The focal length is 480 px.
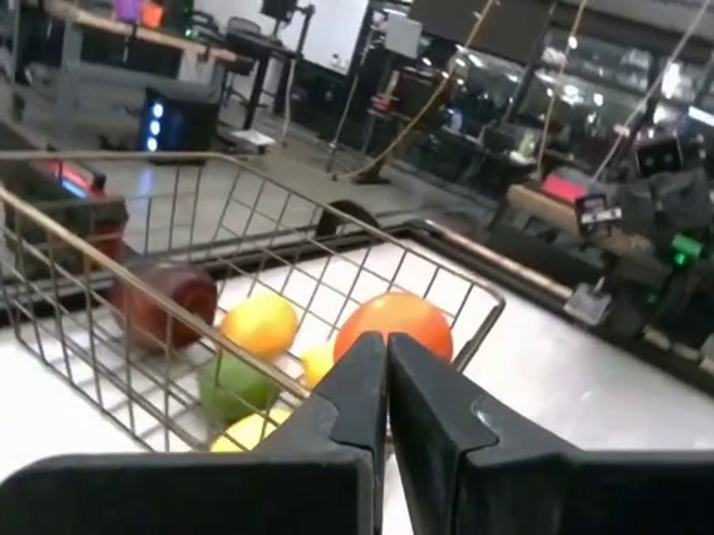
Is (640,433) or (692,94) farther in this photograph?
(692,94)

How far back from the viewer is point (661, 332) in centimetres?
70.1

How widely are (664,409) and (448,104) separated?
4551mm

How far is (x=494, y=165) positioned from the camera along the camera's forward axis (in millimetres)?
4683

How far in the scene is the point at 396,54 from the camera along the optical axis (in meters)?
4.86

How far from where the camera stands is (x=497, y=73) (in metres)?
4.59

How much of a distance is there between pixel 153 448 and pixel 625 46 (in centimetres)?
523.5

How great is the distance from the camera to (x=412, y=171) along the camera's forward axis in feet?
16.40

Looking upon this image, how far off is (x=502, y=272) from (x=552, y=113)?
170.67 inches

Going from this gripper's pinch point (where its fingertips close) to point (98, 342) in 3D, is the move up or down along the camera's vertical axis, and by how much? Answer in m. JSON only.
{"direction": "down", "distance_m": 0.035}

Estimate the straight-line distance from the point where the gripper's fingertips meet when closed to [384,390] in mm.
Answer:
30

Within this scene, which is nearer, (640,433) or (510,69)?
(640,433)

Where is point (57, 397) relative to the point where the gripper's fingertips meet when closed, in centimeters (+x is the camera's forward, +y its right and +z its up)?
(18.1, -19.3, -6.1)

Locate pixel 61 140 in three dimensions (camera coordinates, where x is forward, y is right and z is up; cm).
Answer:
(313.3, -197.0, 84.8)

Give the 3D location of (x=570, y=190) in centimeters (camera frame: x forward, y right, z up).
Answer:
(226.7, 98.9, 35.5)

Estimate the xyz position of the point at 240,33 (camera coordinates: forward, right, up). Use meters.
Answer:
(3.954, -0.969, 1.937)

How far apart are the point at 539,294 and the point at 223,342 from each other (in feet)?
2.16

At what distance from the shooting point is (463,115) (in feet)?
15.50

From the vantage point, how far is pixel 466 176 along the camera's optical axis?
480.7 cm

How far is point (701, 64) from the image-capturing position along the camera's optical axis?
4.21 meters

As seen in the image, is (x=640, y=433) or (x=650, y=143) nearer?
(x=640, y=433)

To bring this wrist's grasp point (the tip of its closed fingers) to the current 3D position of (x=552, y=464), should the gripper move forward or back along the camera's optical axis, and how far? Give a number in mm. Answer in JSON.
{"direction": "back", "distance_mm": 72}

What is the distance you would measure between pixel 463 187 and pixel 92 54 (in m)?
3.35

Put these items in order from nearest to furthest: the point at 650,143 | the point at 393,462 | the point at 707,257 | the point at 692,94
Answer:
the point at 393,462
the point at 650,143
the point at 707,257
the point at 692,94

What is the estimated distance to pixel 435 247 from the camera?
2.706 ft

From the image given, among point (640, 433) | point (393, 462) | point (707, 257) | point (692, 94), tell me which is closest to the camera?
point (393, 462)

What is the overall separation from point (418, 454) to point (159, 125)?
361.5 centimetres
